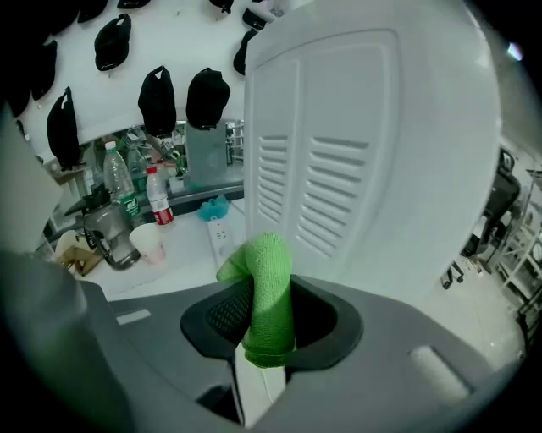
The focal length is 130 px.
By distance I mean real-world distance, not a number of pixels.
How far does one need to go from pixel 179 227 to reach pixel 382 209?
1.772 ft

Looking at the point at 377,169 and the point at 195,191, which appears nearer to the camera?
the point at 377,169

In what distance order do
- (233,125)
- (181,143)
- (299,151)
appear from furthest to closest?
(233,125) → (181,143) → (299,151)

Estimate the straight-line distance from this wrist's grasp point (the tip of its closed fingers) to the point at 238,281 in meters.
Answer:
0.024

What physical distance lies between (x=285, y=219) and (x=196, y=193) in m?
0.569

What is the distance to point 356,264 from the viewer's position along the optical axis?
11.0cm

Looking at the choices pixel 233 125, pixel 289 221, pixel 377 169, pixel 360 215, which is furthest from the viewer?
pixel 233 125

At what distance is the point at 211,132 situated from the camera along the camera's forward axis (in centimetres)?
52.6

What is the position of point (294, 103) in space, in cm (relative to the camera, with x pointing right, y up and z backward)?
(2.2, 11.2, -10.5)

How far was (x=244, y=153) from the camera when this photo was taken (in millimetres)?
196

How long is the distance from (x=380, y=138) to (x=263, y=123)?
13.3 centimetres

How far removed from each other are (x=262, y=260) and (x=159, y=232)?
1.571 feet

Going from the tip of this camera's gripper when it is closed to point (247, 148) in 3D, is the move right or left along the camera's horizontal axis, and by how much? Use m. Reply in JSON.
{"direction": "left", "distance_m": 0.031}

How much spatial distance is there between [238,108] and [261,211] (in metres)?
0.589

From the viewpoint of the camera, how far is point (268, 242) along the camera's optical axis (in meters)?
0.105

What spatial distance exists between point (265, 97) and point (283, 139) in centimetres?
6.4

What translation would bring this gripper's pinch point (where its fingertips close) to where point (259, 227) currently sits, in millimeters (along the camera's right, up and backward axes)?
(-15, 31, -120)

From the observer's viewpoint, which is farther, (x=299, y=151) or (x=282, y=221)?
(x=282, y=221)

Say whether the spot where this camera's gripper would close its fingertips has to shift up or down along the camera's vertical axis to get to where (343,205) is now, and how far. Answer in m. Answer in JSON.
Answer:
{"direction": "up", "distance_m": 0.062}

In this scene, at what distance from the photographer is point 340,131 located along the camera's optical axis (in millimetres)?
86

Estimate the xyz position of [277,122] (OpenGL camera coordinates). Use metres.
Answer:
(0.006, 0.107, -0.129)

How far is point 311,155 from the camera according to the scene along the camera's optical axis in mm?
114

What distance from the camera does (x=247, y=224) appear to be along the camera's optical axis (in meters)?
0.258

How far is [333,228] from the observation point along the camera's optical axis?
121mm

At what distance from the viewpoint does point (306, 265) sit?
0.165m

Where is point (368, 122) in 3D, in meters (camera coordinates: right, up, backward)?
(0.070, 0.067, -0.068)
